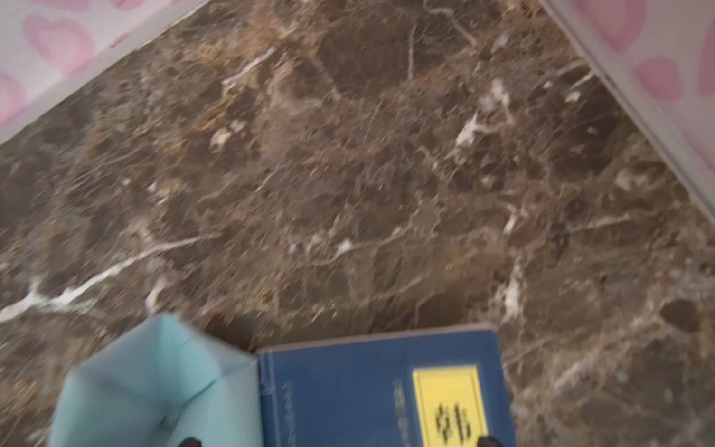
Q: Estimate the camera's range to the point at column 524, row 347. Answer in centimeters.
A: 17.3 centimeters
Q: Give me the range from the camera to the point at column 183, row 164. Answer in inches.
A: 8.5 inches
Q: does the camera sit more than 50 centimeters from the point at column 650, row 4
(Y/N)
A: N
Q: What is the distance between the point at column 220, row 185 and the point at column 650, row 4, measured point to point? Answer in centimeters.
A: 28.3 centimeters
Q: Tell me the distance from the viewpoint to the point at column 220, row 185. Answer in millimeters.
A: 209 millimeters
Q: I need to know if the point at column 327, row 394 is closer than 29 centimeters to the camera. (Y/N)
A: Y
